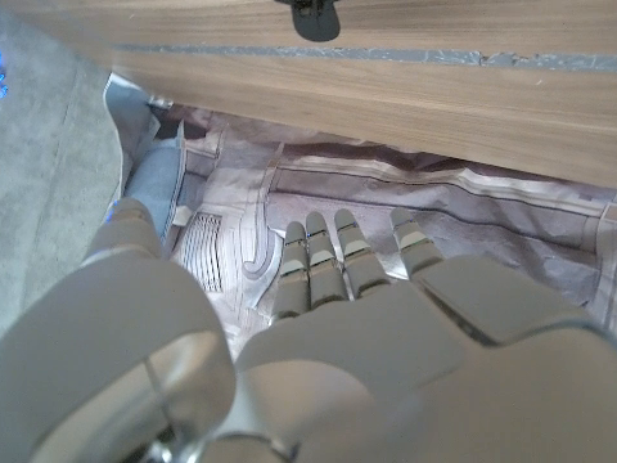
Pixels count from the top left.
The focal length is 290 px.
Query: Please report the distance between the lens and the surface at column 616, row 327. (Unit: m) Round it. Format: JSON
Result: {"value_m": 0.38}
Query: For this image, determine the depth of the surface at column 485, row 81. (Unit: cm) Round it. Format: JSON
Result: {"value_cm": 28}
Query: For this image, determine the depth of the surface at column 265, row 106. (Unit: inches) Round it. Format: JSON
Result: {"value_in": 24}
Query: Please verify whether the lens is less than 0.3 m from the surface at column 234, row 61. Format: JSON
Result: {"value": false}
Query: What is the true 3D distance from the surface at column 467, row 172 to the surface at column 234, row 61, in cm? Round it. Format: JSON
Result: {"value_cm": 42}
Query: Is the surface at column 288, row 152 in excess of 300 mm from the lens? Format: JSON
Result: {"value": true}
